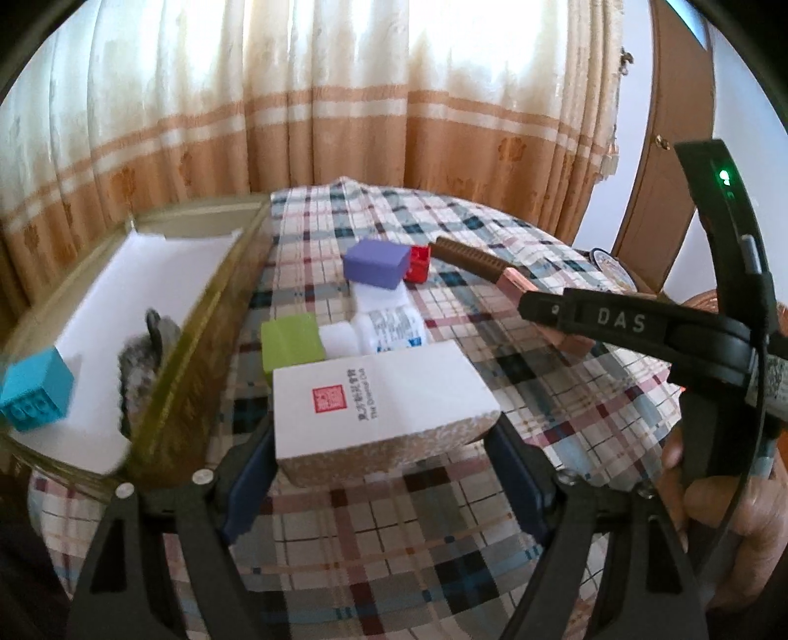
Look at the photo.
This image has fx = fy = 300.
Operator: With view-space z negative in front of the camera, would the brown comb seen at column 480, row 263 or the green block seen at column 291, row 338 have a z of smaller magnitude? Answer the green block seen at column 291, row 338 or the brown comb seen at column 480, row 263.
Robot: The green block
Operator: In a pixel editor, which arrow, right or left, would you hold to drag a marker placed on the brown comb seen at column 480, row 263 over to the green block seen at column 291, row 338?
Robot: Left
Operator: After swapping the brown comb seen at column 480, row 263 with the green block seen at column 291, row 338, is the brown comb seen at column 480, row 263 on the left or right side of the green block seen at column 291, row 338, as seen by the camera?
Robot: Left
